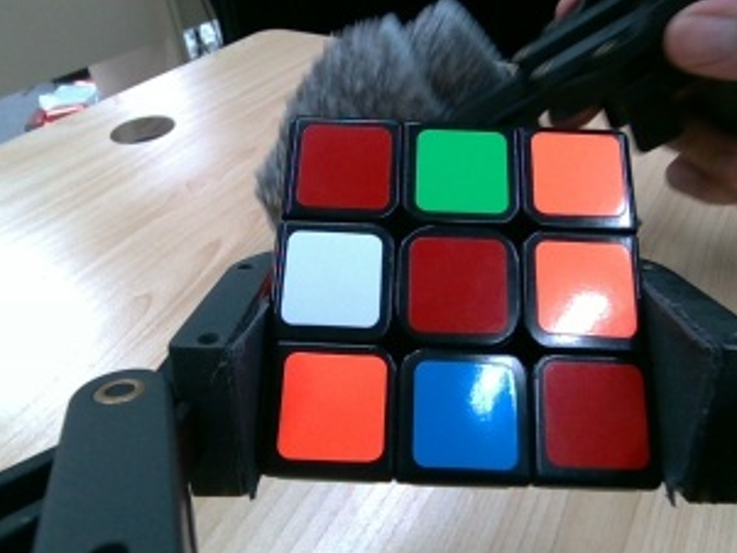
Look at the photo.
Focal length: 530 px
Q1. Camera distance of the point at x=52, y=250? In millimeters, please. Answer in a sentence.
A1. From the lens, the point at x=52, y=250 is about 307 mm away.

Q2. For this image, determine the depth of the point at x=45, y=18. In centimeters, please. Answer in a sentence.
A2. In this image, the depth of the point at x=45, y=18 is roughly 146.2 cm.

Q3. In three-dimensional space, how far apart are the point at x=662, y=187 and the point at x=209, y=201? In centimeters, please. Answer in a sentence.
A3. In the real scene, the point at x=662, y=187 and the point at x=209, y=201 are separated by 27.8 cm, point to point.

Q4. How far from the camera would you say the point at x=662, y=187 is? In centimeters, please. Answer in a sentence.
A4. The point at x=662, y=187 is at a depth of 31.5 cm.

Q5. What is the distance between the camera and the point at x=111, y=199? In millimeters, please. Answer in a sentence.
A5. The point at x=111, y=199 lies at roughly 347 mm from the camera.

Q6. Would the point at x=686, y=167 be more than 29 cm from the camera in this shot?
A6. No

